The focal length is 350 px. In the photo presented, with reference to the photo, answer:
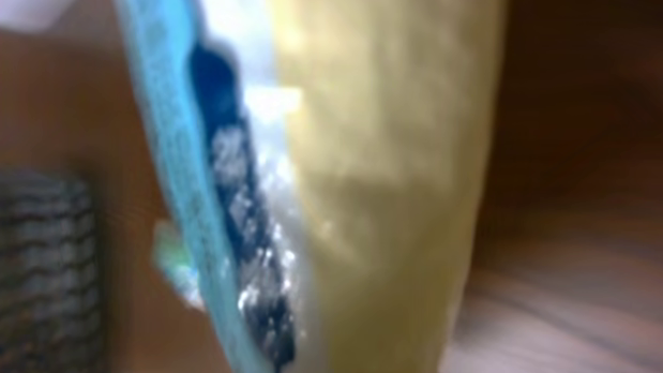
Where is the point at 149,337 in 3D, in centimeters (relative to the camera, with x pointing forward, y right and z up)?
(46.9, -24.7, -20.4)

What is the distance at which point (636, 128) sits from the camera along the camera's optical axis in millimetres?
141

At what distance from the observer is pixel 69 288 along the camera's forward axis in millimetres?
463

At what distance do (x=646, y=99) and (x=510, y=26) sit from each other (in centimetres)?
6.4

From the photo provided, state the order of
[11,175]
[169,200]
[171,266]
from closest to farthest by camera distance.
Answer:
[171,266]
[169,200]
[11,175]

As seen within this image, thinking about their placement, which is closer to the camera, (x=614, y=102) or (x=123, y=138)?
(x=614, y=102)

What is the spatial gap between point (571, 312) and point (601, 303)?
13mm

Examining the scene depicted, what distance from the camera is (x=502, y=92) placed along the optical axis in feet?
0.559

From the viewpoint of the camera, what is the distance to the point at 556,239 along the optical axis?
0.163 metres

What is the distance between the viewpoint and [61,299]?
457mm

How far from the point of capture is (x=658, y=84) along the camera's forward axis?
0.136m

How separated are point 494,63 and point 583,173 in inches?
2.59

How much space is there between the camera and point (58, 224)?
1.450 ft

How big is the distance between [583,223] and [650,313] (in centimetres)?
4.3

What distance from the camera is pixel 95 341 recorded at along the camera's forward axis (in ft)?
1.642

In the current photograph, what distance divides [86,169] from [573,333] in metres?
0.658

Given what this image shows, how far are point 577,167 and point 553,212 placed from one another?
0.075 ft

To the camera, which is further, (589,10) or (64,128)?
(64,128)

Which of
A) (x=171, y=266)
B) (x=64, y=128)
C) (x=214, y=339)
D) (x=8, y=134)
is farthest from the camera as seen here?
(x=8, y=134)

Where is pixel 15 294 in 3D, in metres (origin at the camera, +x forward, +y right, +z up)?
(0.414, -0.379, -0.129)

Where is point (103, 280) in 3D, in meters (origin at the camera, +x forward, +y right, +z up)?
(0.500, -0.330, -0.136)

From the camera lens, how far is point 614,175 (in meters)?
0.147

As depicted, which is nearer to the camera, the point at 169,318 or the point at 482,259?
the point at 482,259
